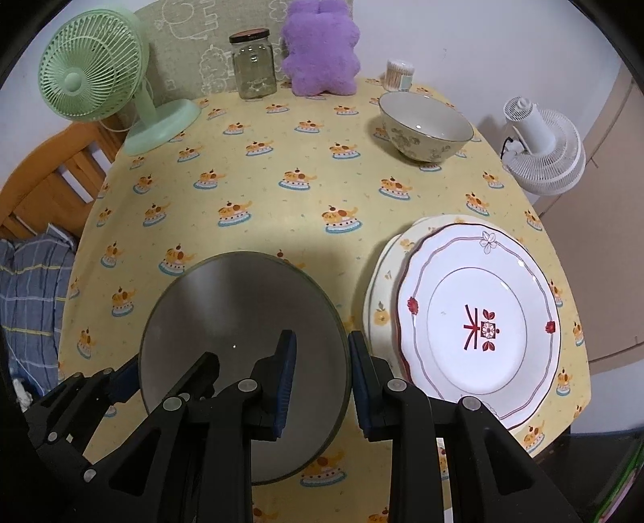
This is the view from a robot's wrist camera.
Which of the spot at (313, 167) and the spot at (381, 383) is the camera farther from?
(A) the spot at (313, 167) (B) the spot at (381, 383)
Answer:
(A)
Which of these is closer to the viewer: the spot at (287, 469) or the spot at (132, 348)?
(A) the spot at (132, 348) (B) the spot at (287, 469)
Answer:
(B)
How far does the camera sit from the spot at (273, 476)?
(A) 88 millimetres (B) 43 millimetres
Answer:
(A)
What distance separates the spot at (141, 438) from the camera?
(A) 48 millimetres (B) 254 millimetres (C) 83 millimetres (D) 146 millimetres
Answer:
(A)
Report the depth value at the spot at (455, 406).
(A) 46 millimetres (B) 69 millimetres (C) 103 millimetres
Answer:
(B)
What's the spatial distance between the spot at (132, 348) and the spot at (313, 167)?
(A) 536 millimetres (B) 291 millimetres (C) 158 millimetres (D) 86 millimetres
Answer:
(B)
